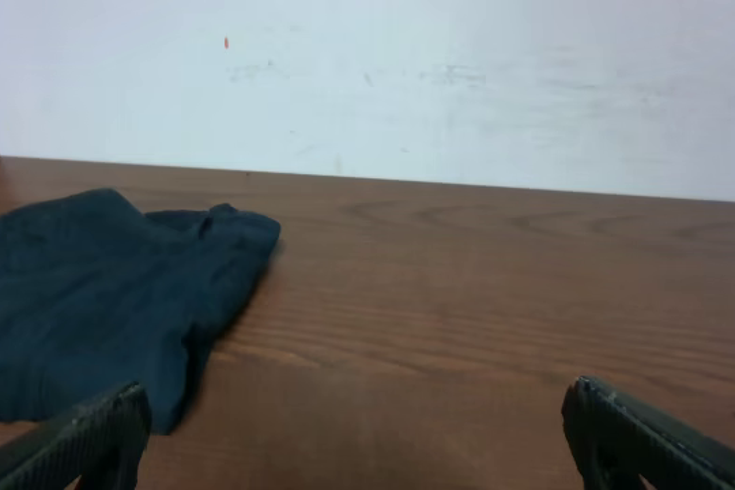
How far away along the pointing direction is the garment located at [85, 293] from the gripper fingertips?
Options: 7.2 inches | 4.3 inches | 2.5 inches | 12.1 inches
Answer:
7.2 inches
Is the target, the garment, left or right of where the fingers are?
Options: right | left
Answer:
left
